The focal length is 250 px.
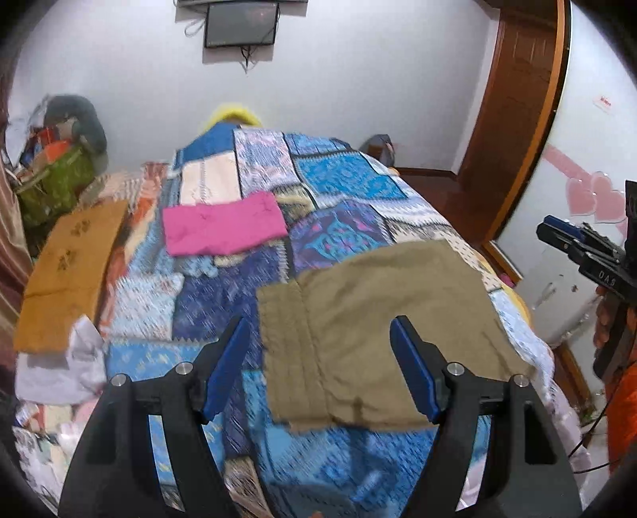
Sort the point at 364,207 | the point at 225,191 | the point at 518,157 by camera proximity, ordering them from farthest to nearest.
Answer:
the point at 518,157 > the point at 225,191 > the point at 364,207

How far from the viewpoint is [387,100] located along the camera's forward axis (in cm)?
150.5

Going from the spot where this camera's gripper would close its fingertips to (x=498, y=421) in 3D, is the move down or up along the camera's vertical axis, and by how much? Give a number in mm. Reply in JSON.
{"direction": "down", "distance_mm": 21}

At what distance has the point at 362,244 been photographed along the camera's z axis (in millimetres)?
406

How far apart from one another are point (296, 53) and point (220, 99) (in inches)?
21.21

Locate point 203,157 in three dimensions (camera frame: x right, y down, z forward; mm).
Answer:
(-356, -303, 641)

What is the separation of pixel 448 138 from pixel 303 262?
230.5 cm

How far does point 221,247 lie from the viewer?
46.7 cm

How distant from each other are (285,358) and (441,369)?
171 mm

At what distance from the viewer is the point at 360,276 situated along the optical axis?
0.318m

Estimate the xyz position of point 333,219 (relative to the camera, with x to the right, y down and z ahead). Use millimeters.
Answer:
(25, -67, 439)

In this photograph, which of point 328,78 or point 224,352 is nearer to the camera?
point 224,352

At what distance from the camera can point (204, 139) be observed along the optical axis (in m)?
0.686

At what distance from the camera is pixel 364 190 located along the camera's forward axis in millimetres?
610

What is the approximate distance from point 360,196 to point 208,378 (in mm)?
562

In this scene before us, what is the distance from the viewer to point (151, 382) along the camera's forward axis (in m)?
0.061

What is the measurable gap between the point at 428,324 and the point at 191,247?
0.448 metres

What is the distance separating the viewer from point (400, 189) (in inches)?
24.95

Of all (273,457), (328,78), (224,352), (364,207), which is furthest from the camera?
(328,78)

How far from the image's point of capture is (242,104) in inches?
48.91

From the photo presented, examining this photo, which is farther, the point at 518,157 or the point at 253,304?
the point at 518,157

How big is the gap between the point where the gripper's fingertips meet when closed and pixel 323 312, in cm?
13.7

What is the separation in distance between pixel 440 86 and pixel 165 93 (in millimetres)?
2036

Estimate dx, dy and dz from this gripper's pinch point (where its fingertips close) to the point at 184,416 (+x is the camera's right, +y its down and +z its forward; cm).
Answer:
(-3.8, 1.0, -8.0)

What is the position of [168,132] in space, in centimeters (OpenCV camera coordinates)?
(-94.6, -77.5, 116.2)

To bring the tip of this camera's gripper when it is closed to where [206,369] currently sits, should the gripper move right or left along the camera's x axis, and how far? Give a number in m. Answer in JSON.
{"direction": "left", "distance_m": 0.039}

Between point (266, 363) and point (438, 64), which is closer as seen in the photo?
point (266, 363)
